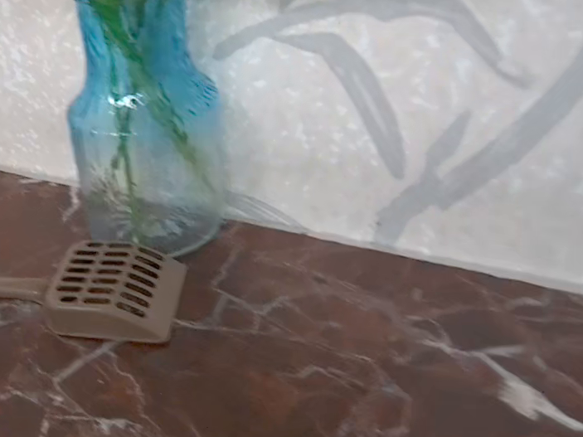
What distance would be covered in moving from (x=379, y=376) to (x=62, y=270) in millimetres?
229

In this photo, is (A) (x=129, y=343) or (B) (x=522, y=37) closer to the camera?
(A) (x=129, y=343)

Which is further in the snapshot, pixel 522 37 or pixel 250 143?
pixel 250 143

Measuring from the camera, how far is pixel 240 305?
41.9 cm

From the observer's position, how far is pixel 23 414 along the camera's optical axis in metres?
0.322

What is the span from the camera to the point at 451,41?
433 millimetres

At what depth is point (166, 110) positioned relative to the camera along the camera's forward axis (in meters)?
0.419

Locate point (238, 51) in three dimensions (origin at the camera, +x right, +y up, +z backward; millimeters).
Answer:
(-47, 126, -473)

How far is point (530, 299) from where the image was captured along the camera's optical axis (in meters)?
0.441

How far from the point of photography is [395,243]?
0.513 m

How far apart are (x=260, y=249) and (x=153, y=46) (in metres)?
0.173

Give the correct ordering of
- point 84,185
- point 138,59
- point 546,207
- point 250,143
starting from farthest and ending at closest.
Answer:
point 250,143
point 546,207
point 84,185
point 138,59

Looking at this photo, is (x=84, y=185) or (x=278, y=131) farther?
(x=278, y=131)

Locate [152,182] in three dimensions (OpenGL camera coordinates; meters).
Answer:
(-0.109, 0.026, -0.430)

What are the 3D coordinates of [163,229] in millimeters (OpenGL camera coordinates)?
(-103, -8, -446)

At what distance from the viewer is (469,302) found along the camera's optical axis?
0.435 metres

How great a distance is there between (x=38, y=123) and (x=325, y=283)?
351mm

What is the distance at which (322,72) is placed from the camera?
465 mm

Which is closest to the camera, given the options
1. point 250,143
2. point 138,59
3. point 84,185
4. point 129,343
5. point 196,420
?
point 196,420

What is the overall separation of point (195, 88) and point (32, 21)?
0.214m

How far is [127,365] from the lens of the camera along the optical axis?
363mm

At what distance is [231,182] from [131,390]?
9.20 inches

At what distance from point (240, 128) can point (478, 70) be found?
17.4 centimetres
